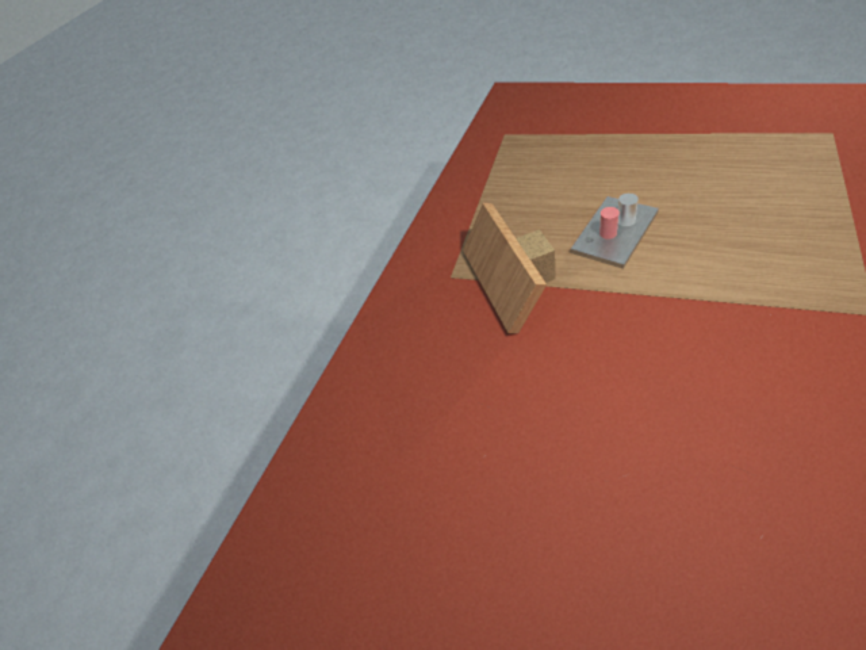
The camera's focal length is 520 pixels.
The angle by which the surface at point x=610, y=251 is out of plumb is 89°.
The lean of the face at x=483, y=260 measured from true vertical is 30°.
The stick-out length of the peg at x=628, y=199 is 0.034 metres.
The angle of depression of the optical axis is 50°.
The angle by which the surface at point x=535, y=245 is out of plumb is 90°.
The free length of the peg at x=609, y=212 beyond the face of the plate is 0.033 metres.
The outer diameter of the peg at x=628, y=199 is 0.023 metres.
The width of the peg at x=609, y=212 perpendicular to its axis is 0.021 metres.
